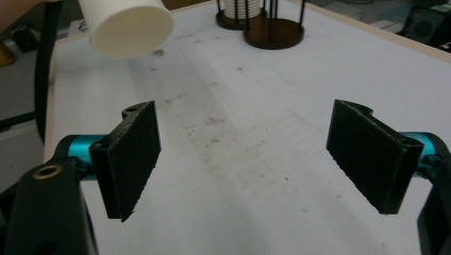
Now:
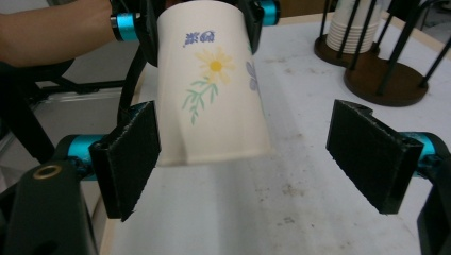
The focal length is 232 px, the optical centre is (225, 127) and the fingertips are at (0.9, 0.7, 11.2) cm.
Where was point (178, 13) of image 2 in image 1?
out of view
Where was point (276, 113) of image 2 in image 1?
[192, 73]
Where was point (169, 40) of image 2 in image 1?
out of view
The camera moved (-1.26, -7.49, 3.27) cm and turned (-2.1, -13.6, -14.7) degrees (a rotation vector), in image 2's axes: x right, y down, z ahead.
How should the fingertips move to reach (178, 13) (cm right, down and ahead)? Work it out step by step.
Match in image 1: out of view, so can't triangulate
Estimated depth ≈ 14.0 cm
Right of the camera = (x - centre x) · depth / focal length = (178 - 225) · 14.0 / 232 = -2.8 cm
Down from the camera = (y - centre y) · depth / focal length = (13 - 127) · 14.0 / 232 = -6.9 cm
From the fingertips = (right, down, depth) - fingertips = (-2.8, -6.9, 14.0) - (0.9, 0.7, 11.2) = (-3.7, -7.6, 2.8) cm
Would the fingertips close on that exact spot? no
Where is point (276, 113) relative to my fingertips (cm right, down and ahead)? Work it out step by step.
Match in image 1: (192, 73)
Lens distortion: small
With the camera's turn undone = (192, 73) rotated by (2.1, 13.6, 14.7) degrees = (263, 64)
Disparity in y = 64 - 113 = -49 px
Pixels from centre = 64 - 127 = -63 px
Depth = (focal length · move down - pixels from centre · move ahead) / disparity = (232 · (-7.49) - (-63) · 3.27) / (-49) = (-1737.68 - (-206.01)) / (-49) = -1531.67 / (-49) = 31.3 cm
Right of the camera = (x - centre x) · depth / focal length = (276 - 225) · 31.3 / 232 = 6.9 cm
Down from the camera = (y - centre y) · depth / focal length = (113 - 127) · 31.3 / 232 = -1.9 cm
From the fingertips = (right, down, depth) - fingertips = (6.9, -1.9, 31.3) - (0.9, 0.7, 11.2) = (6.0, -2.6, 20.1) cm
Would the fingertips close on that exact spot? no
